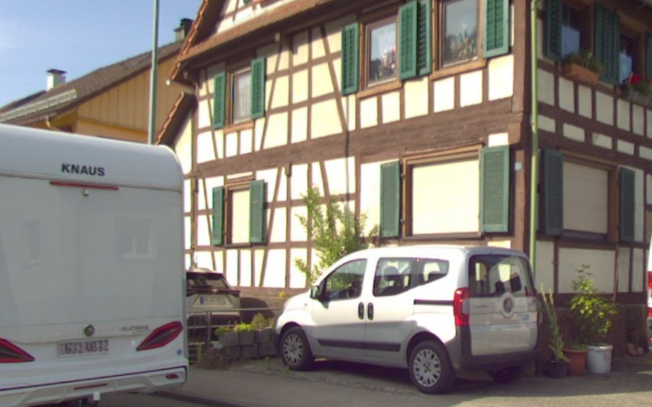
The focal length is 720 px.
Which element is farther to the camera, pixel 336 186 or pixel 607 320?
pixel 336 186

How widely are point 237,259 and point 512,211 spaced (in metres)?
4.74

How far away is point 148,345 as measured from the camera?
19.6ft

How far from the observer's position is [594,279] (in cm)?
1103

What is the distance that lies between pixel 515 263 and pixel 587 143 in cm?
342

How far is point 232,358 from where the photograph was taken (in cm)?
656

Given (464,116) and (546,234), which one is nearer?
(546,234)

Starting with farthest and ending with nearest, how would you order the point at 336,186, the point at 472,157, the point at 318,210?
1. the point at 336,186
2. the point at 318,210
3. the point at 472,157

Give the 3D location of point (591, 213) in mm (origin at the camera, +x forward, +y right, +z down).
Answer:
(11271, 4240, 149)

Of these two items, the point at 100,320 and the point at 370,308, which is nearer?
the point at 100,320

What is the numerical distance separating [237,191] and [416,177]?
206 inches

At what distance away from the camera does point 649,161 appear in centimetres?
1260

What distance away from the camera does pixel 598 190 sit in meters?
11.5

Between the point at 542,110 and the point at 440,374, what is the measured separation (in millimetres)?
4431

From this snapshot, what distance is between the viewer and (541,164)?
10.2 metres

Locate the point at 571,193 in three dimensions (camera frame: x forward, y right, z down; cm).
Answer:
(1096, 381, -16)

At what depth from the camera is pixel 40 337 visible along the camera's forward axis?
17.5 ft

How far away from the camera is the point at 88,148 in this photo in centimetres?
580

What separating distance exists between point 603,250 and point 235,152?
699 cm

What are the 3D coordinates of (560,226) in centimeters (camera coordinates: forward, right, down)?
(1036, 344, 32)

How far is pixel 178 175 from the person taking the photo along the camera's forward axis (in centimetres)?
634

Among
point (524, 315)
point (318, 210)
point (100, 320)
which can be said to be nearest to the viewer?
point (100, 320)

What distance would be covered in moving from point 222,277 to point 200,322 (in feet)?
1.55
